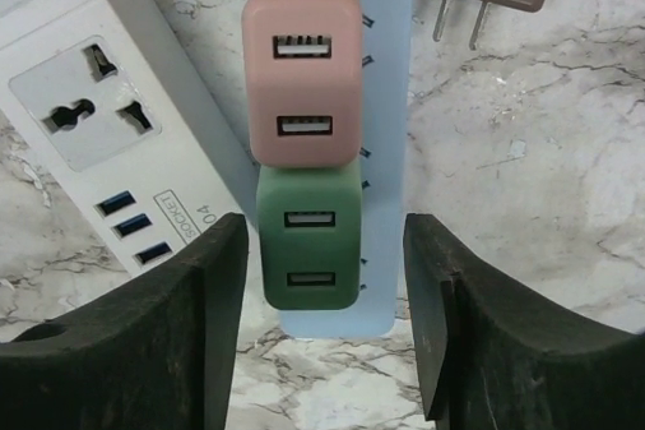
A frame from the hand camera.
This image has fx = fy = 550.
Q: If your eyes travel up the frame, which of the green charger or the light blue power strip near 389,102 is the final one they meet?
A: The light blue power strip.
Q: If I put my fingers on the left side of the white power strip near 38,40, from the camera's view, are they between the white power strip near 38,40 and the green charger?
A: No.
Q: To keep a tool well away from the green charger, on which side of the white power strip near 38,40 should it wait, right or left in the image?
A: Left.
